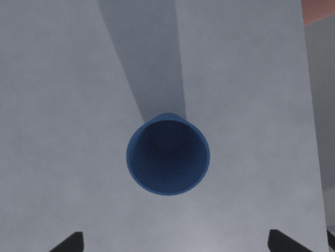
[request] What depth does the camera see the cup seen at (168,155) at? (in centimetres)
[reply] 28.3
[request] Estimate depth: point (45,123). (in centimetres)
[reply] 29.7
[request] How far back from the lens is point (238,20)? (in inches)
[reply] 10.3
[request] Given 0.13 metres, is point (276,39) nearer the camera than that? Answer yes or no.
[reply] No
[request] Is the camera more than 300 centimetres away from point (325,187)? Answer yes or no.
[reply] No
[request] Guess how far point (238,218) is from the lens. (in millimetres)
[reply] 336
